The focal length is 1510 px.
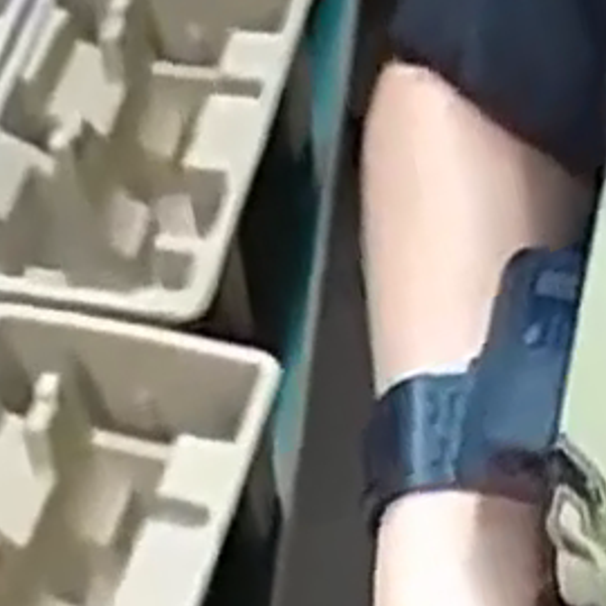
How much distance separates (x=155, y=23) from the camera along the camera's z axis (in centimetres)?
82.4

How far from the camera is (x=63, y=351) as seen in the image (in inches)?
27.31

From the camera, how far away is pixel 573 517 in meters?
0.337

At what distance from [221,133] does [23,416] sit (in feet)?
0.572

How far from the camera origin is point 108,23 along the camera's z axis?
31.97 inches

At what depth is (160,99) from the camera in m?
0.847

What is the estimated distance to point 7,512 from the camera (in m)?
0.687

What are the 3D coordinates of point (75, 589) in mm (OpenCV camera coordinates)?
(-109, 137, 720)

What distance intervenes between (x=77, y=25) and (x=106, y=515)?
275 mm

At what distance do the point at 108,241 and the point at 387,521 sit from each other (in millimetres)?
447

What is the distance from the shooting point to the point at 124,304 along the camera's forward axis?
0.703 metres

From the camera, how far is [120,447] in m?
0.707

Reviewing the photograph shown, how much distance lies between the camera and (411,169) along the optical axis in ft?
1.516

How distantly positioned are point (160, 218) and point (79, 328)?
17.0 cm

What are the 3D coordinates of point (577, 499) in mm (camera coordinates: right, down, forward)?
(61, 44, 332)

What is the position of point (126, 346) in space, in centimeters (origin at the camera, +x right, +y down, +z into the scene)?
(-7.9, 2.0, 69.3)
